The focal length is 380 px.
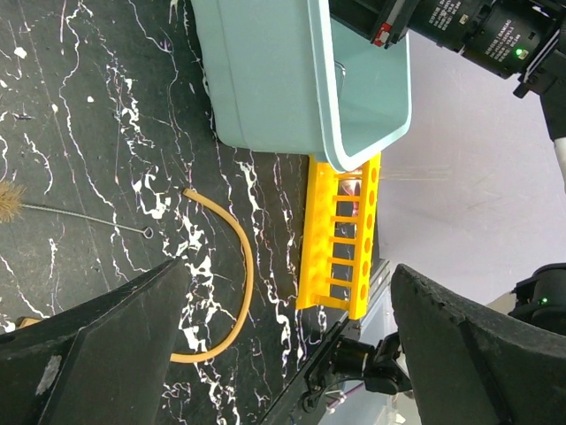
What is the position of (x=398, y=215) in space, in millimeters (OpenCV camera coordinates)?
(248, 7, 816)

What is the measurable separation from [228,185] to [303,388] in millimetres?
358

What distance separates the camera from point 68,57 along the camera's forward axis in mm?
263

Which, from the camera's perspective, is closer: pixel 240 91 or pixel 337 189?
pixel 240 91

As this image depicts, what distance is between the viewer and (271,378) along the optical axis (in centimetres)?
50.6

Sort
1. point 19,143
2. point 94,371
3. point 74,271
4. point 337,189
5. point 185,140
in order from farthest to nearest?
1. point 337,189
2. point 185,140
3. point 74,271
4. point 19,143
5. point 94,371

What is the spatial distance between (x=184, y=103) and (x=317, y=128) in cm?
13.3

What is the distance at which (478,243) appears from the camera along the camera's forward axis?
29.80 inches

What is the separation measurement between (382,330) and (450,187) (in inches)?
14.99

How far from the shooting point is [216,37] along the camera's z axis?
33.6cm

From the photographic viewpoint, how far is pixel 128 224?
0.311 m

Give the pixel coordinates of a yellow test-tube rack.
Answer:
(347,234)

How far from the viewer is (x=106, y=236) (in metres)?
0.296

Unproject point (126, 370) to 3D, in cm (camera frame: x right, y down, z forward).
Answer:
(-3.9, 3.9, 9.5)

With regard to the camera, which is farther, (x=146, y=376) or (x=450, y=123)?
(x=450, y=123)

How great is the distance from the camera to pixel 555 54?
28.9 cm

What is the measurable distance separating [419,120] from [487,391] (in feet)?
2.358

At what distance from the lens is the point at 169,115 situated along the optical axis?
338 millimetres
